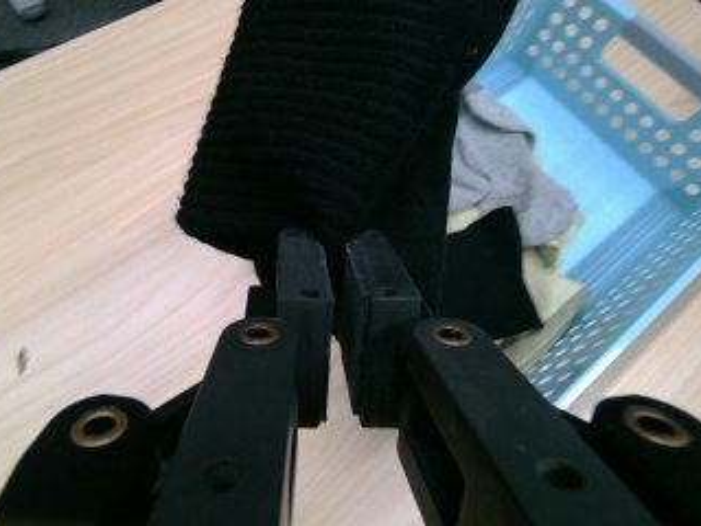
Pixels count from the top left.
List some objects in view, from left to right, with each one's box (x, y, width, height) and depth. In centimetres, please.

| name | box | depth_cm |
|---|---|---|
| black cloth | [438, 208, 105, 130] | 31.6 |
| beige cloth | [447, 206, 142, 167] | 30.9 |

